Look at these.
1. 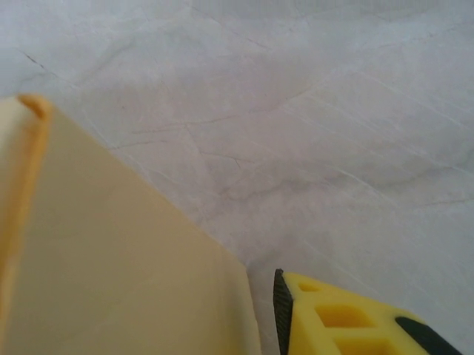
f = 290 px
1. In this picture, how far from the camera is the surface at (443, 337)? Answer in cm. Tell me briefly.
I'd estimate 10.2 centimeters.
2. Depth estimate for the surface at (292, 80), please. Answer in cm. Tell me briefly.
I'd estimate 14.0 centimeters.
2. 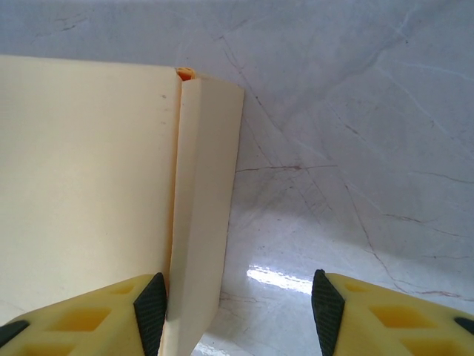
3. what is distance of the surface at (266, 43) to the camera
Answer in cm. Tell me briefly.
It's about 10.7 centimeters away.
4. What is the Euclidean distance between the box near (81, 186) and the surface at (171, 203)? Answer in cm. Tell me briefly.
Best guess: 3.7 centimeters.
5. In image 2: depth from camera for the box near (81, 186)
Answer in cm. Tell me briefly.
I'd say 10.1 centimeters.
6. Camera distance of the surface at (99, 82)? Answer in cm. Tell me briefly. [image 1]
Around 16.3 centimeters.
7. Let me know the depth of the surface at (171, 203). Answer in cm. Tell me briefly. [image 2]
Depth: 8.7 centimeters.
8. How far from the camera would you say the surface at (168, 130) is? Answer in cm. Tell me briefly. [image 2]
Looks like 8.3 centimeters.
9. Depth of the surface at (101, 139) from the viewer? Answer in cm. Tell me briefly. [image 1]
Maybe 15.3 centimeters.
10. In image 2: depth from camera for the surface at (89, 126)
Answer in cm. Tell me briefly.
Roughly 9.4 centimeters.
